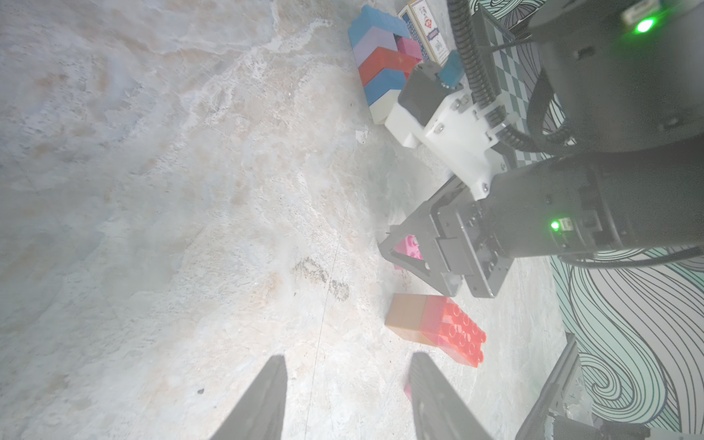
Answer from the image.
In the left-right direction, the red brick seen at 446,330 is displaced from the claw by 0.078 meters right.
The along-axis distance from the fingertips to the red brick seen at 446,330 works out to 0.075 meters.
